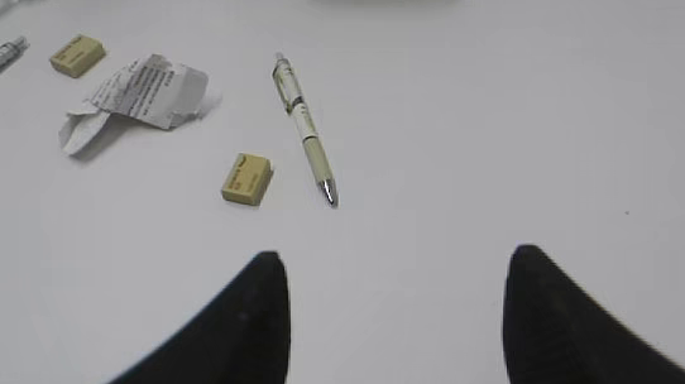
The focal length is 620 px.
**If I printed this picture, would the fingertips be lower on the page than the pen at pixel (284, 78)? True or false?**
true

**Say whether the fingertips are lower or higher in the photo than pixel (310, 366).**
higher

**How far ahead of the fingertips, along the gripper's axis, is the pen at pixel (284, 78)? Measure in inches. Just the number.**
13.8

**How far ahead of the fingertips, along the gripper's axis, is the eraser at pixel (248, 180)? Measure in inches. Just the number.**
10.4

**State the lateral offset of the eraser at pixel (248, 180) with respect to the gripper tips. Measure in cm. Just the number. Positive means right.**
-9.3

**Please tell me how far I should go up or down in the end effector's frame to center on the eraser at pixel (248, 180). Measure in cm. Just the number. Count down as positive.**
10.0

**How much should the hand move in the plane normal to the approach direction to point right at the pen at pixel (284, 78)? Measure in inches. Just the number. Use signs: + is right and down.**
[-3.1, 2.3]

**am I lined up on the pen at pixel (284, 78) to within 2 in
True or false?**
false

